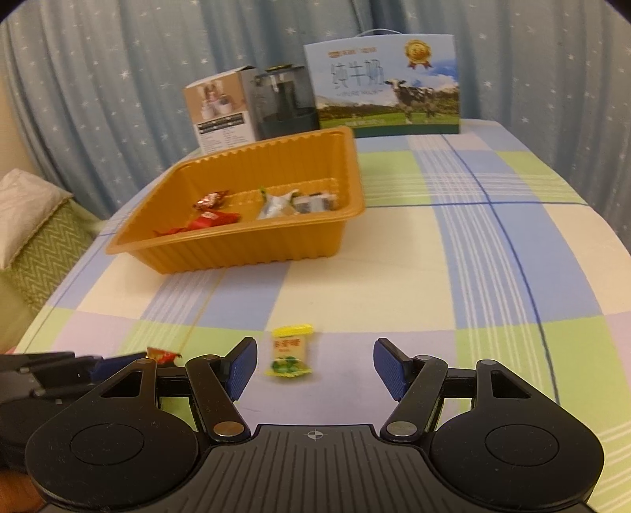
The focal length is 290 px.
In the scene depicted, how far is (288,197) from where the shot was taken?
346mm

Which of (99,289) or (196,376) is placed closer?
(196,376)

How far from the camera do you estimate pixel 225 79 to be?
48.2 centimetres

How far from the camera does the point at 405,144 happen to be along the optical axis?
1.548 feet

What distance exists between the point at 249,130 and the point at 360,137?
9.16 inches

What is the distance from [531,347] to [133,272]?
0.439 m

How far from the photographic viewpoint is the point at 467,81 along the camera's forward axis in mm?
546

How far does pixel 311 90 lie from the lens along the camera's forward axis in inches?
19.74

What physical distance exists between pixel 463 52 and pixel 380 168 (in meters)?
0.473

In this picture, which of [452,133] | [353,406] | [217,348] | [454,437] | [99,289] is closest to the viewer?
[454,437]

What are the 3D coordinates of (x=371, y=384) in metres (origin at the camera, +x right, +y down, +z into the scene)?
(0.037, 0.074, 0.183)

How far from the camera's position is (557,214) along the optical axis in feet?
0.861

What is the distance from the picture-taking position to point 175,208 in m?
0.378

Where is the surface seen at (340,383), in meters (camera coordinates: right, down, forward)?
(0.017, 0.074, 0.189)

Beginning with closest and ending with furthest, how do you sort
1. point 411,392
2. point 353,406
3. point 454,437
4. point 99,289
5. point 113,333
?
point 454,437
point 411,392
point 353,406
point 113,333
point 99,289

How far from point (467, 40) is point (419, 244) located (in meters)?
0.626

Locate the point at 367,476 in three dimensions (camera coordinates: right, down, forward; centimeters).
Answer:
(0.9, 3.6, 4.3)

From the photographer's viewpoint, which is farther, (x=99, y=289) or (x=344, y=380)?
(x=99, y=289)

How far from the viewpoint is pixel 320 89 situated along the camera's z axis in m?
0.479

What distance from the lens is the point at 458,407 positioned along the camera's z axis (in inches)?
5.72

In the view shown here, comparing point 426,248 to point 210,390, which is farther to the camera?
point 426,248

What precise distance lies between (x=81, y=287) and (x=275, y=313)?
338mm

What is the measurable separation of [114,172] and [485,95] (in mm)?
1317
